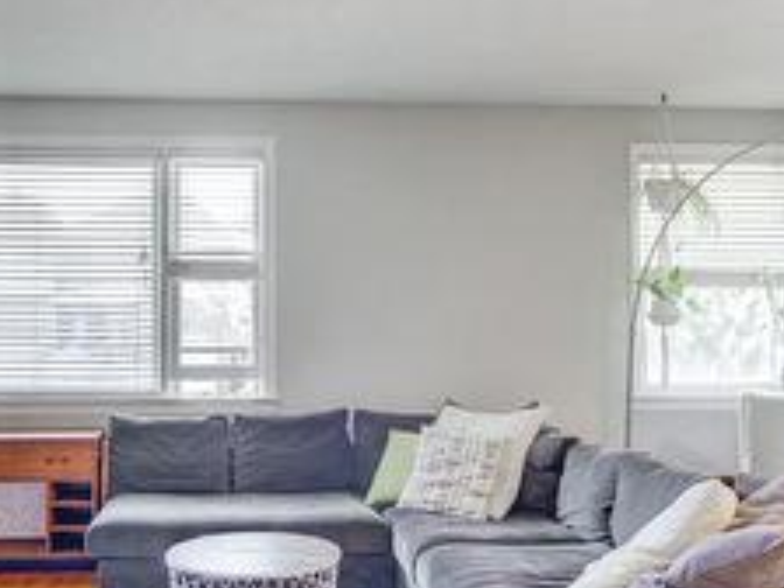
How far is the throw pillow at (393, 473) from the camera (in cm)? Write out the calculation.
Edge pixels: (408, 430), (379, 509)
Real size ≈ 41.5 cm
Apparent size = sqrt((408 - 379)^2 + (509 - 430)^2) = 84 px
Focal length ≈ 880 px
Depth = focal length * real size / apparent size = 880 * 41.5 / 84 = 434.8 cm
